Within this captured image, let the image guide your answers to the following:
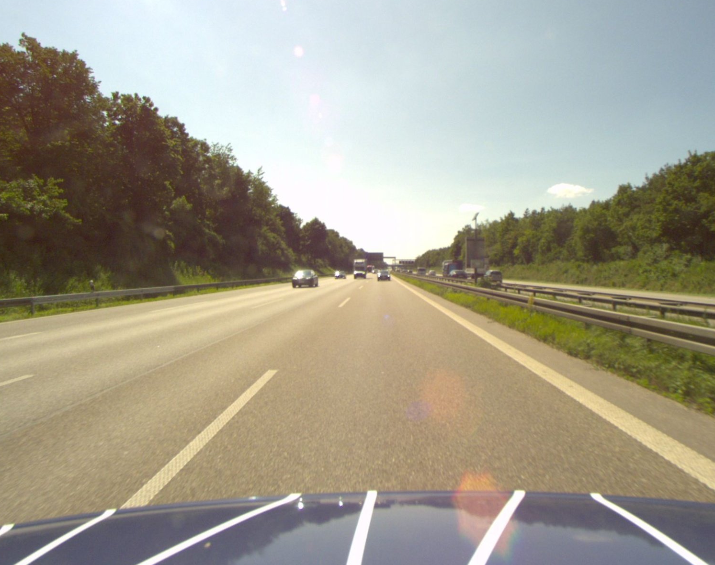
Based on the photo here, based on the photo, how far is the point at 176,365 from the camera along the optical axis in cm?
811

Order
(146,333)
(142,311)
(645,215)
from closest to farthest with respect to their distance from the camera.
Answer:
1. (146,333)
2. (142,311)
3. (645,215)

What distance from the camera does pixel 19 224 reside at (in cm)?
2399

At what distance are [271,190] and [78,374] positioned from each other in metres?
66.5

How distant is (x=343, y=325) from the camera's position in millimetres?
13039

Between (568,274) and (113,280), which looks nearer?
(113,280)

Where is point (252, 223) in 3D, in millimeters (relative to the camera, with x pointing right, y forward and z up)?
(-16711, 70318, 9388)

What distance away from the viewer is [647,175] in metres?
55.5

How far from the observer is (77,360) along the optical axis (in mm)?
8819

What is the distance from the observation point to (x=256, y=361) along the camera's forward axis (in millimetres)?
8291

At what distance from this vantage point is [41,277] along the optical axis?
23643 mm

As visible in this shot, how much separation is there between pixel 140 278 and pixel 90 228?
485 cm

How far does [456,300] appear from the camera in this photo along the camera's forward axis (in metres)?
18.8

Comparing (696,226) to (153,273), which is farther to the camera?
(696,226)

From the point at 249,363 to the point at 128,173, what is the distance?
37796 millimetres

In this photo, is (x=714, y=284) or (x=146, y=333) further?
(x=714, y=284)

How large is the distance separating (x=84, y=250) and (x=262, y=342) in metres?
25.5

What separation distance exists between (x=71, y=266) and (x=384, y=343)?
24.8m

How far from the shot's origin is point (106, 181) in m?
36.6

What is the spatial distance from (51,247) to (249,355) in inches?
1013

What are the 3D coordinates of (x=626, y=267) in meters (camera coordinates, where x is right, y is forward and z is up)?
(31.01, 49.05, 1.67)

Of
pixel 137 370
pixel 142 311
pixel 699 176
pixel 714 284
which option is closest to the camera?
pixel 137 370

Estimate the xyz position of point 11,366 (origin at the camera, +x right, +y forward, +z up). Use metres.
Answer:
(-6.55, 8.55, -1.58)
